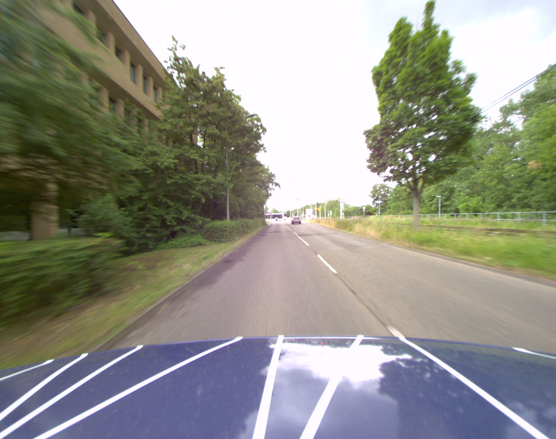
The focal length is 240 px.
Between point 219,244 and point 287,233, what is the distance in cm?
989

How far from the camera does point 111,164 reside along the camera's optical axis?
5.66 meters

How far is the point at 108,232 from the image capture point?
10.9m

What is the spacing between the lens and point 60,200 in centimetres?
632

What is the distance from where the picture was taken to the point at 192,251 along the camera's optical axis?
1195 centimetres

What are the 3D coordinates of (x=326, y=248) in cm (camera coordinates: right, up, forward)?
(243, -146, 1168)

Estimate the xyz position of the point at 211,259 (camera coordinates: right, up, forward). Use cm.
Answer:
(-256, -154, 910)

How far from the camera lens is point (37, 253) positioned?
3.84m

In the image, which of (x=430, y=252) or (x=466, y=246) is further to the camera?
(x=430, y=252)

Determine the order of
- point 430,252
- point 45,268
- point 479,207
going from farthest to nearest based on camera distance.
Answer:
point 479,207 > point 430,252 > point 45,268

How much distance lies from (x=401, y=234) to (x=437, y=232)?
1.71 m

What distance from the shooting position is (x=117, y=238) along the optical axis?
35.9ft

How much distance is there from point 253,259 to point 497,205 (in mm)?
34070

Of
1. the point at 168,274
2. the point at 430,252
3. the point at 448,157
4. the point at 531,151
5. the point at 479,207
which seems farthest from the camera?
the point at 479,207

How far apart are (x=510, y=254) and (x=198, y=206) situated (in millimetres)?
14158

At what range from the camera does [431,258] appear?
7.91m

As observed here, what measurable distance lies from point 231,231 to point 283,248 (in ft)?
14.8

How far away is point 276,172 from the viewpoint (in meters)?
41.9

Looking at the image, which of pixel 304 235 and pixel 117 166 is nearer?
pixel 117 166

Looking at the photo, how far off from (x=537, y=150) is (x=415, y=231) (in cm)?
1878

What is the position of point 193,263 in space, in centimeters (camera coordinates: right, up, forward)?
(-296, -156, 834)

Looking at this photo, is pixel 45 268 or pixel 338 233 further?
pixel 338 233

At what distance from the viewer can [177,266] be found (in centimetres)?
777
